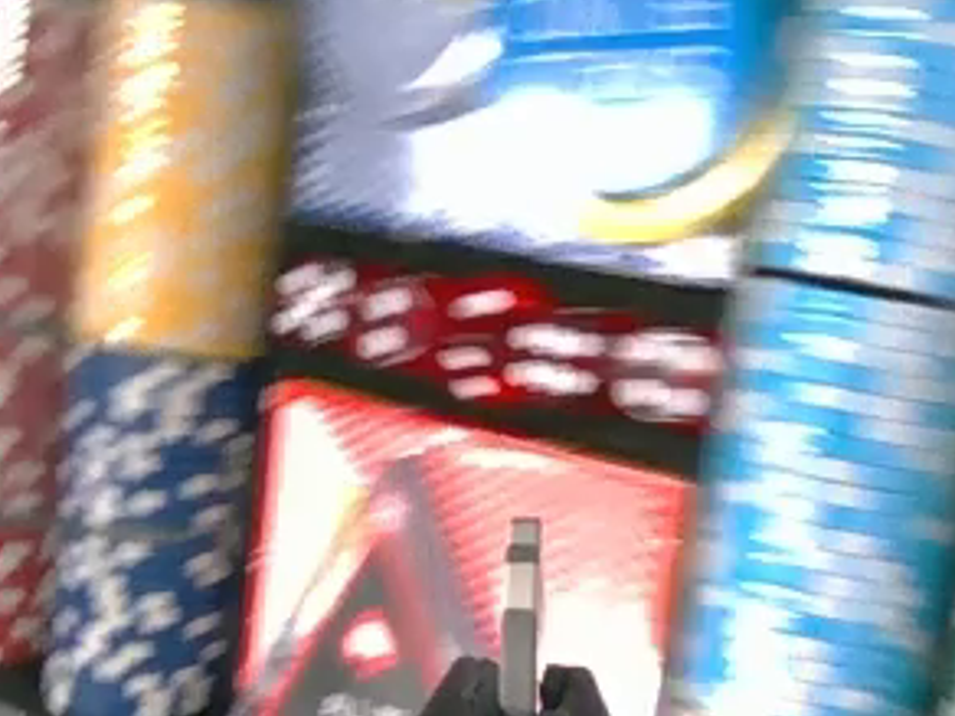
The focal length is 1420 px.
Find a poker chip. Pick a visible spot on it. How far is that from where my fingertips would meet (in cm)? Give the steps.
Where the fingertips would meet: at (523, 685), depth: about 14.9 cm
Poker chip: at (142, 580), depth: about 28.3 cm
Forward = object depth - fingertip depth = 28.3 - 14.9 = 13.4 cm
Right of the fingertips: about -8.1 cm
Down from the fingertips: about -0.4 cm
Distance = sqrt(forward^2 + right^2 + down^2) = sqrt(13.4^2 + (-8.1)^2 + (-0.4)^2) = 15.7 cm
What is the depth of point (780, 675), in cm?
21.3
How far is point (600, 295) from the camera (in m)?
0.25
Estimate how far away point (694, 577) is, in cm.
22.9
